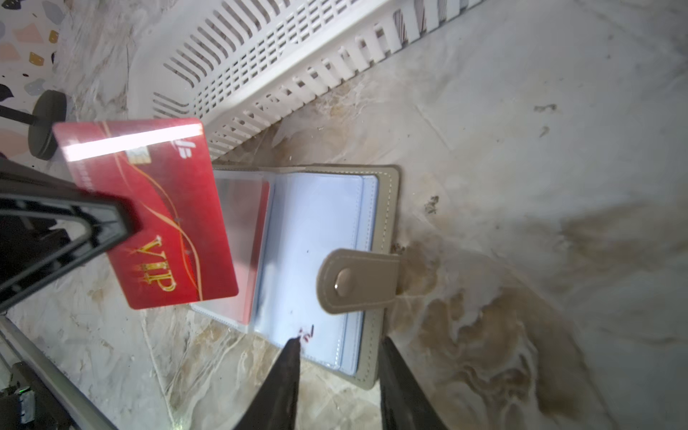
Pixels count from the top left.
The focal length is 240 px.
What is the distance between the camera and the surface at x=566, y=219 in cm? Format: JSON
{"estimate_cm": 9.4}
Looking at this photo, what's the depth of the card holder seen at x=320, y=209 in cm? Format: JSON
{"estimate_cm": 14.2}
how far away is the surface at x=555, y=201 from the camera in this shot
In cm, please. Format: JSON
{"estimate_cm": 9.6}
How far back from the lens is the surface at x=544, y=60 in cm? Format: JSON
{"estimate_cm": 10.3}
